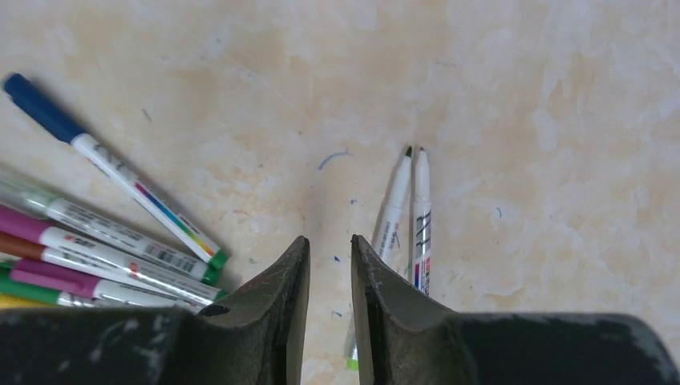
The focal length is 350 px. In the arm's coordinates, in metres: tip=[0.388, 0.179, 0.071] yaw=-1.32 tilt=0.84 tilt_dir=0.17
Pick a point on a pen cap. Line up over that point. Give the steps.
Pen cap: pixel (24, 196)
Spot straight below the gripper: (324, 226)
Gap right in the image ≈ -0.160 m
Gap up in the image ≈ 0.018 m
Image right, in the arm's axes = (cos(yaw), sin(yaw)) = (cos(-1.32), sin(-1.32)) = (0.248, -0.969)
Image up, in the arm's axes = (-sin(yaw), cos(yaw)) = (0.969, 0.248)
Move = gap right × image right + gap up × image up = -0.160 × (0.248, -0.969) + 0.018 × (0.969, 0.248) = (-0.022, 0.160) m
New position = tip + move = (0.388, 0.179) + (-0.022, 0.160) = (0.366, 0.339) m
Length of the move = √((-0.022)² + 0.160²) = 0.162 m
Lined up before the move (within 0.02 m)? 0.162 ≥ 0.02, so no
